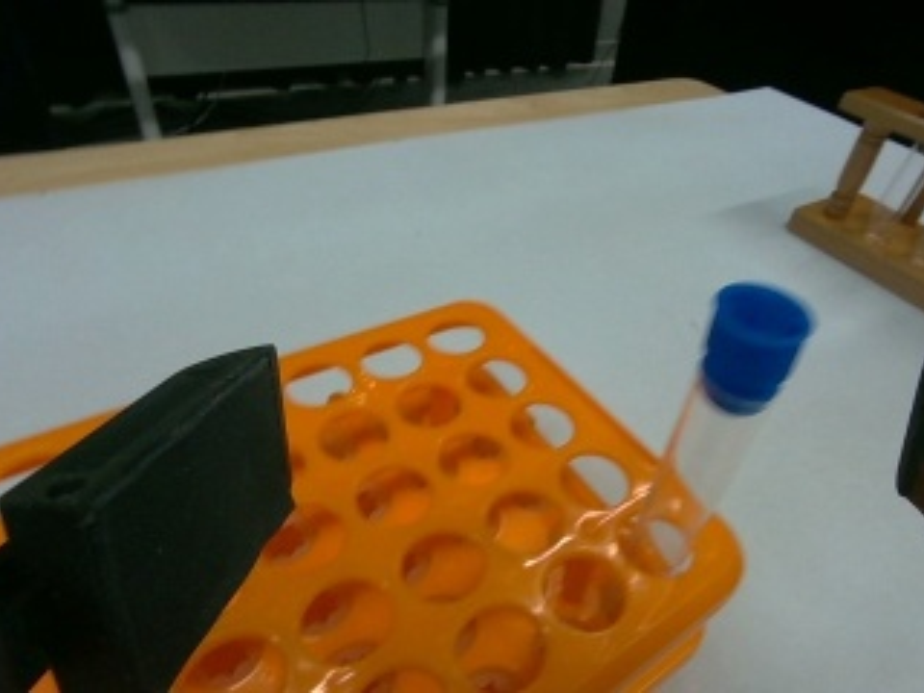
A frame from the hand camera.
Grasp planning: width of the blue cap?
0.014 metres

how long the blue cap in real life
0.022 metres

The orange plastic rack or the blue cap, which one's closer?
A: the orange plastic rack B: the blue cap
B

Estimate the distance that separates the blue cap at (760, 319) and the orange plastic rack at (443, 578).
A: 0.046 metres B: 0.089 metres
B

